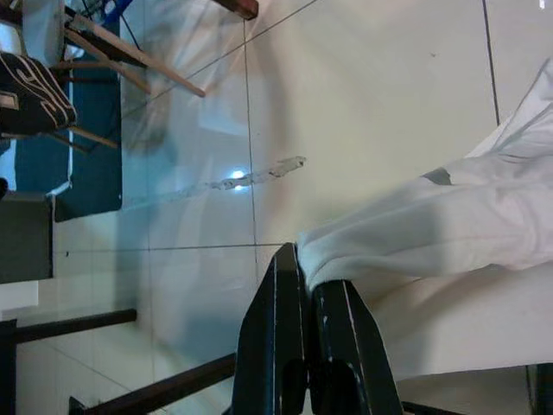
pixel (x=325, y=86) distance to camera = 854 millimetres.
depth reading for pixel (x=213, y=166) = 1113 millimetres.
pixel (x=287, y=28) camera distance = 942 millimetres.
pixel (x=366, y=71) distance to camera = 800 millimetres.
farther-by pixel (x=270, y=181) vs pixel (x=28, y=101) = 400 millimetres.
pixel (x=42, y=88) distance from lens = 584 millimetres.
